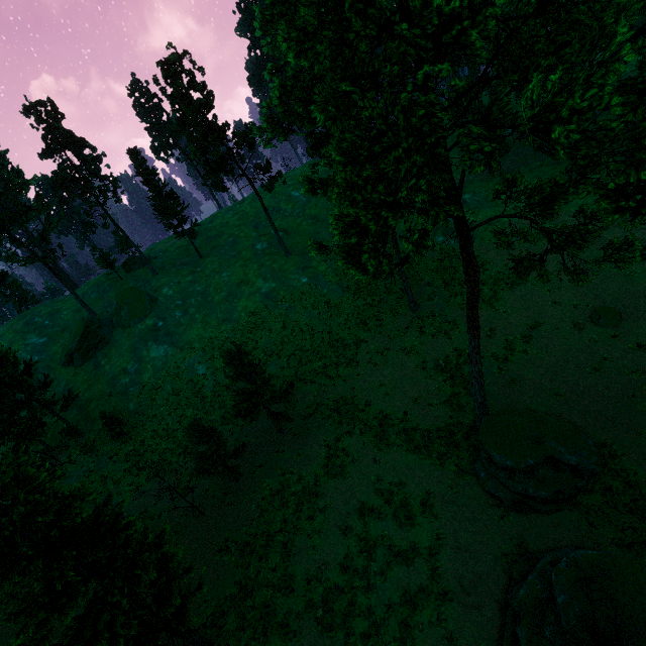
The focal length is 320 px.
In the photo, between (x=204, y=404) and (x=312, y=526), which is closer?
(x=312, y=526)

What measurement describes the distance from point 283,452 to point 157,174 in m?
41.3

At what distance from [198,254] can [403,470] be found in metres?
43.7

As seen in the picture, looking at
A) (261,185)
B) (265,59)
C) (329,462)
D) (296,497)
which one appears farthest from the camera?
(265,59)

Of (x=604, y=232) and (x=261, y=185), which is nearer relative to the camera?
(x=604, y=232)

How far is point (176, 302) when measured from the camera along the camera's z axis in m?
43.5

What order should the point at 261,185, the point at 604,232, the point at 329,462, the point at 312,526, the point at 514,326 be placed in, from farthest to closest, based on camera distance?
1. the point at 261,185
2. the point at 604,232
3. the point at 514,326
4. the point at 329,462
5. the point at 312,526

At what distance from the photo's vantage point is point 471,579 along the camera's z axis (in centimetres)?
1484

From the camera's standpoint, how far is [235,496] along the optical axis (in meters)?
22.3

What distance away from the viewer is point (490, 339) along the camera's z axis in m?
25.1

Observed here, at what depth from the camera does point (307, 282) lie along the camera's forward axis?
4050 centimetres

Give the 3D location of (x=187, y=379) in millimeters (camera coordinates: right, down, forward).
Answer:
(-14606, 6027, 34750)

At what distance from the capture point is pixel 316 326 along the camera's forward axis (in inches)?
1388

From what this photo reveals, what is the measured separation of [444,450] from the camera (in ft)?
66.0

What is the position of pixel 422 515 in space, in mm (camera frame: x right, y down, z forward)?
(5444, 10530, 17688)

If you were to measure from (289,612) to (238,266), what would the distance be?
129ft

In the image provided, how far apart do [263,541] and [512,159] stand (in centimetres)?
5167

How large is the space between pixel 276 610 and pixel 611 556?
590 inches

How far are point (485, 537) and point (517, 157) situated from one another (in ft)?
152

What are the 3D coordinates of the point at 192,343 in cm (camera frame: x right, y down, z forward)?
(-1543, 244, 3812)

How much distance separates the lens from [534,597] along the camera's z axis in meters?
12.3

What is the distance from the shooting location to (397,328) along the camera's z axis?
30.6 meters

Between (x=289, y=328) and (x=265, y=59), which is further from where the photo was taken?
(x=265, y=59)
